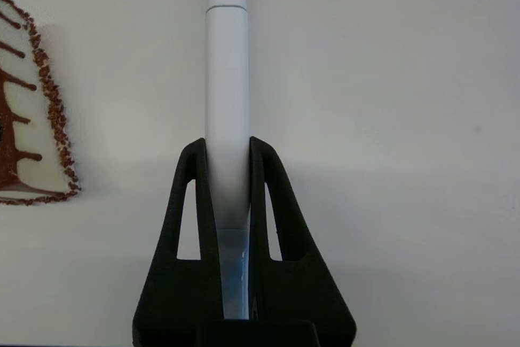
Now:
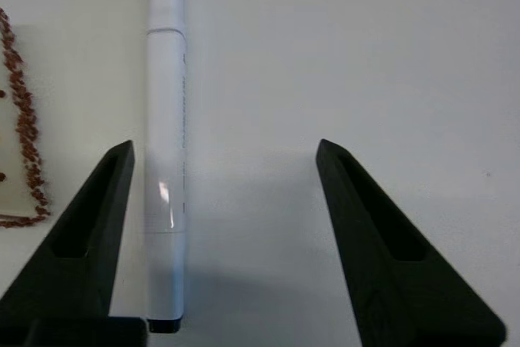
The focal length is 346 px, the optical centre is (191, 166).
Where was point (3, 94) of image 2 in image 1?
[35, 88]
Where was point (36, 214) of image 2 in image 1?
[69, 189]
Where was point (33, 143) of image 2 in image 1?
[63, 128]
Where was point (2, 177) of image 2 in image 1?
[39, 157]
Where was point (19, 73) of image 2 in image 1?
[46, 68]
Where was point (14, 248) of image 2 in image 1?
[53, 220]
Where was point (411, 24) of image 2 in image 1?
out of view
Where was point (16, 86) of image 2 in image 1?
[45, 80]
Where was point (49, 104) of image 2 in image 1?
[74, 94]
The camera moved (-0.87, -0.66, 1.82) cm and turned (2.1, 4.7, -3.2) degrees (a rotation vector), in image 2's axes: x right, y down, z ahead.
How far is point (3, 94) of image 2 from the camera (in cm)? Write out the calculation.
In image 1: (35, 88)
Lens distortion: small
Without the rotation = (35, 88) rotated by (-2.1, -4.7, 3.2) degrees = (5, 89)
Shift in y = 89 - 94 = -5 px, too small to triangulate
Depth: about 14.8 cm
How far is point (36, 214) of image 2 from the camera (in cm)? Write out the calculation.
In image 1: (69, 189)
Lens distortion: small
Without the rotation = (69, 189) rotated by (-2.1, -4.7, 3.2) degrees = (34, 195)
Shift in y = 195 - 214 = -19 px
Pixels from centre = 195 - 166 = 29 px
Depth = (focal length * move down - pixels from centre * move ahead) / shift = (346 * (-0.66) - 29 * 1.82) / (-19) = (-228.36 - 52.78) / (-19) = -281.14 / (-19) = 14.8 cm
